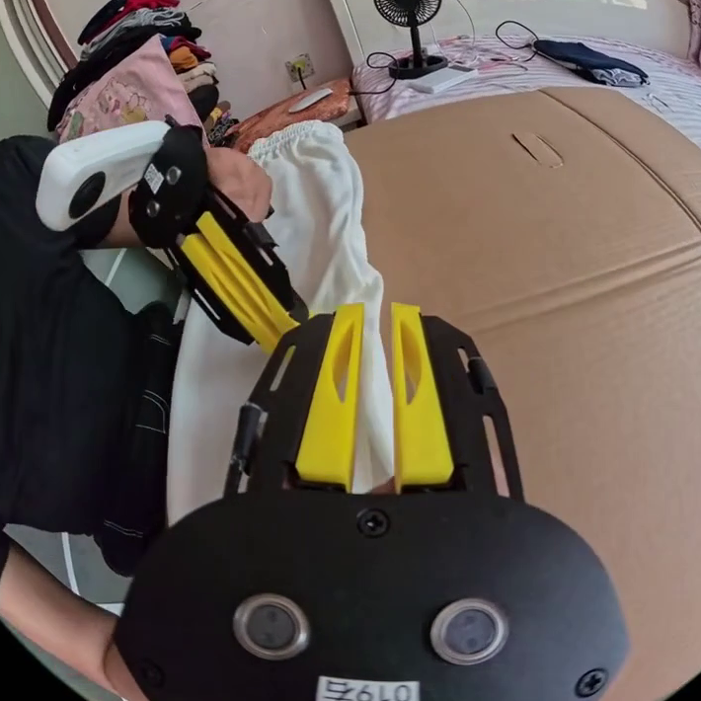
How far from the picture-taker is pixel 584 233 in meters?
0.27

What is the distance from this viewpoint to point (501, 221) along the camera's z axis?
0.32m

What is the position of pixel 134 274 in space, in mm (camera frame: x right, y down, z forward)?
(-1319, -403, 1375)

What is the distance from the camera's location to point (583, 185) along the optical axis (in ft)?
0.96

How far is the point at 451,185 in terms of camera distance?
376mm

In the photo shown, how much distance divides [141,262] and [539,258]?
1945mm

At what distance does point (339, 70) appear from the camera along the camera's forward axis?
3.276 ft

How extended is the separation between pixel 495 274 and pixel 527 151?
31.0 cm

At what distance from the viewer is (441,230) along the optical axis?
345 millimetres

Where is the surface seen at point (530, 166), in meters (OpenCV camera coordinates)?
(0.303, -0.303, 0.341)

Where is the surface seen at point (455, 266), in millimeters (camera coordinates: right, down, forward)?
(130, -102, 318)

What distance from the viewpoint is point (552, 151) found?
13.32 inches

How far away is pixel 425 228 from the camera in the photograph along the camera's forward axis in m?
0.36

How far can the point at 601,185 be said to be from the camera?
28.0 cm
